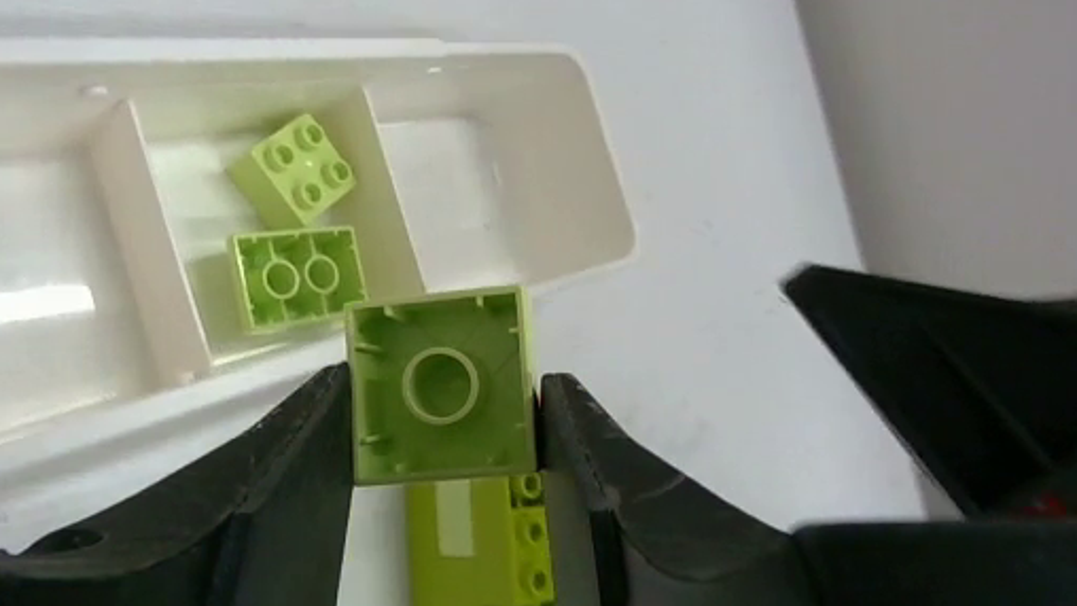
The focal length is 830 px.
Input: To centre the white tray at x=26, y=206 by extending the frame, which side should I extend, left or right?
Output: left
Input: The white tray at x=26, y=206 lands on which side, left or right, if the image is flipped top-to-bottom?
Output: left
